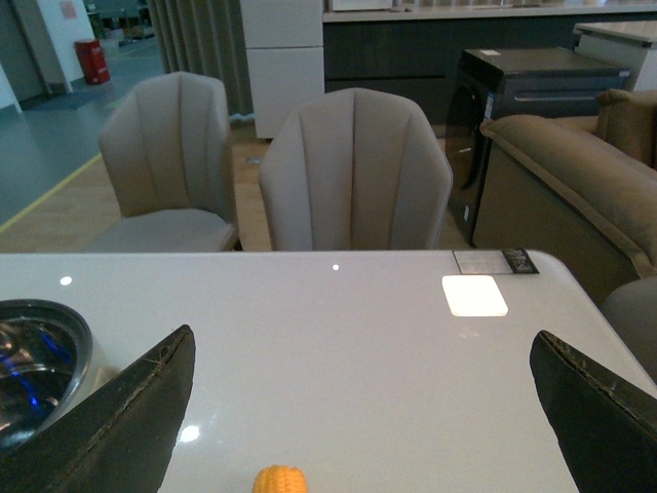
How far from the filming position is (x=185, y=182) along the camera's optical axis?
142.0 cm

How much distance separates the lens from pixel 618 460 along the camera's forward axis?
2.93 inches

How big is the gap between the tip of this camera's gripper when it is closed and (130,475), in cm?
5.5

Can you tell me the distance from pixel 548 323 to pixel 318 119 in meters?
0.681

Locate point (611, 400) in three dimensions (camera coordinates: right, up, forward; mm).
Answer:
(53, -28, 75)

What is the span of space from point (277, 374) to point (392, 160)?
2.160ft

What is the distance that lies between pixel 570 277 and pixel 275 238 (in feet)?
2.157

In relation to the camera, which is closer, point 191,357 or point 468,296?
point 191,357

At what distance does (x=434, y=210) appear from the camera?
1002 mm

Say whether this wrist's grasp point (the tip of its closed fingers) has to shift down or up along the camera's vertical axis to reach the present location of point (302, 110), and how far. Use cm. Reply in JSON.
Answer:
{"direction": "up", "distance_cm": 36.8}

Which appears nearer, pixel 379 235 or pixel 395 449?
pixel 395 449

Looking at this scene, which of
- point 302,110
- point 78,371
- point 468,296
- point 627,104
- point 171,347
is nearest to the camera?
point 171,347

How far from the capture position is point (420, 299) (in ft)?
2.201

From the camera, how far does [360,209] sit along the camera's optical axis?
1084 millimetres

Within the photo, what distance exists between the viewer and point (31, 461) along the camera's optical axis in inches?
2.37

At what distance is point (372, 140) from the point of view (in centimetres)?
101.6

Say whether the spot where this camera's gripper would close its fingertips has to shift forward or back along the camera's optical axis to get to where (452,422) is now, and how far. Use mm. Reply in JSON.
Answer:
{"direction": "forward", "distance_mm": 376}

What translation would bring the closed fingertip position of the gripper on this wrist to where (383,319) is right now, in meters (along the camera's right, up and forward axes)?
(0.076, -0.083, 0.531)

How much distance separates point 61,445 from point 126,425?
0.034ft

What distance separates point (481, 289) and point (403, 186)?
41.3 centimetres

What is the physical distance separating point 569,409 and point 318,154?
97.8 centimetres

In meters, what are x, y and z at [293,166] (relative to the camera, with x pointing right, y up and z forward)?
(-0.088, 0.208, 1.007)

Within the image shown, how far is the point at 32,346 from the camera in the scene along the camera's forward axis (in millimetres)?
438

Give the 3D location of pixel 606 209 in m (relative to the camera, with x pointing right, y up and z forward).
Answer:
(0.733, 0.112, 1.071)

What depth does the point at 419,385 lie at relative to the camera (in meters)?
0.524

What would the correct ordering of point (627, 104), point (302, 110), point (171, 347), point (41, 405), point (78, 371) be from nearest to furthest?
point (171, 347), point (78, 371), point (41, 405), point (302, 110), point (627, 104)
